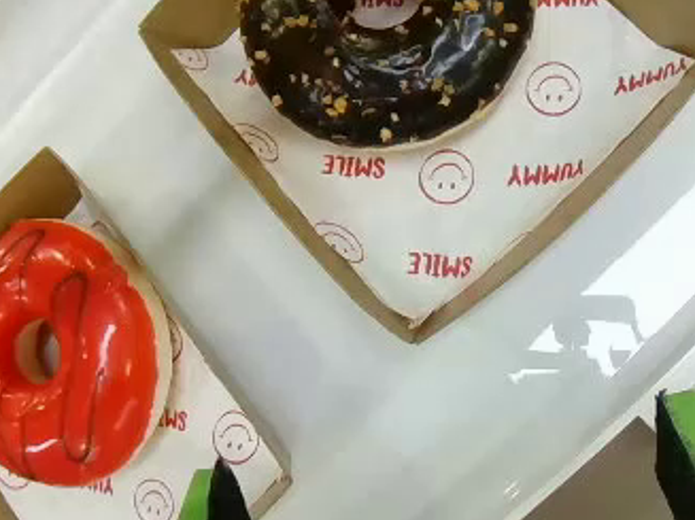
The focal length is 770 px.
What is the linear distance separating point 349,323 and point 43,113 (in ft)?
0.486

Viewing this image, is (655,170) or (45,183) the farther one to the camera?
(45,183)

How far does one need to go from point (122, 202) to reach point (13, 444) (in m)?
0.096

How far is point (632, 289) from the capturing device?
22.5 cm

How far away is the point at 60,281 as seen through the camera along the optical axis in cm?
24.5

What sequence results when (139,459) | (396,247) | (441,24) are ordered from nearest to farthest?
(441,24), (396,247), (139,459)

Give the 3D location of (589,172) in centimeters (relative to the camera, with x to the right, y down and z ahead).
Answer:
(7.3, -2.5, 22.2)

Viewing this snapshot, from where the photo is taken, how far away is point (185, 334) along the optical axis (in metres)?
0.253

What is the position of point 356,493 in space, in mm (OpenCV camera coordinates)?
(3, 77, 246)

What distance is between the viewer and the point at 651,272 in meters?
0.224

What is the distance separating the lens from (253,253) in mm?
258

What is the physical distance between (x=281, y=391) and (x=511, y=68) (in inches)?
5.00

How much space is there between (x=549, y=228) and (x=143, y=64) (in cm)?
15.8

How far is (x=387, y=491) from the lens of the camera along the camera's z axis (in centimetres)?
24.3

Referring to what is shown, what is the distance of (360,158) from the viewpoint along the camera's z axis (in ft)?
0.809

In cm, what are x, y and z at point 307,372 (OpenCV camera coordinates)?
(-1.3, 3.7, 25.1)

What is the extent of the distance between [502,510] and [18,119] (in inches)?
9.12

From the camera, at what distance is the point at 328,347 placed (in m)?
0.250

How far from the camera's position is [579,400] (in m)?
0.227

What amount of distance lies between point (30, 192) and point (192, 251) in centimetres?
6.3

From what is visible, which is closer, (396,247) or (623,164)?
(623,164)

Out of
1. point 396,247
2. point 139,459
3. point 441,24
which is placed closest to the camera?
point 441,24

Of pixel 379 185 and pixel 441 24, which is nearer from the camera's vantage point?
pixel 441 24
